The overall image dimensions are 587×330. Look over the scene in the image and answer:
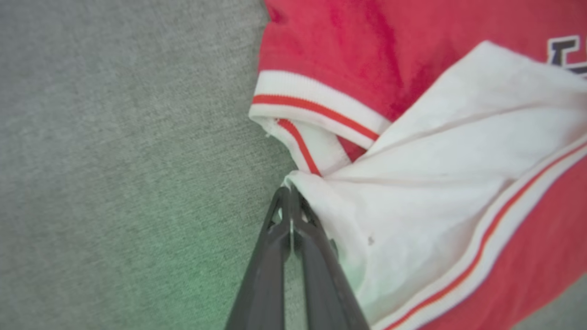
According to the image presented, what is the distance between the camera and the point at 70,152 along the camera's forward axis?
10.9 cm

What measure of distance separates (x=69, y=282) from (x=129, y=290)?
0.032 m

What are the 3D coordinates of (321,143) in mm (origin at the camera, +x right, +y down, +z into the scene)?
(13, -6, 105)

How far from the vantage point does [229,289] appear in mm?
118

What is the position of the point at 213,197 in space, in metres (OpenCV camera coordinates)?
(-0.041, 0.021, 0.117)

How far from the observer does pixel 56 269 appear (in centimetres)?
11.2

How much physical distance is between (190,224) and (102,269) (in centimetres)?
5.4

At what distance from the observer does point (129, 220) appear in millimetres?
114

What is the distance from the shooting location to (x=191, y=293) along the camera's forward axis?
118 millimetres

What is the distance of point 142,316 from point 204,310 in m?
0.034

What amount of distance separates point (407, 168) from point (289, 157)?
0.056 m

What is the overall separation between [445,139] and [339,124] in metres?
0.051

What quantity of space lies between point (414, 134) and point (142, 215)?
0.141 meters

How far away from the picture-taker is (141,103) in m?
0.114

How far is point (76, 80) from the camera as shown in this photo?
108mm

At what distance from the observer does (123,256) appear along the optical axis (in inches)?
4.53

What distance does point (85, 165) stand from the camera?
0.363ft

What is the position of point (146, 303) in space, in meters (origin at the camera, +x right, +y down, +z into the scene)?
(-0.078, 0.080, 0.117)
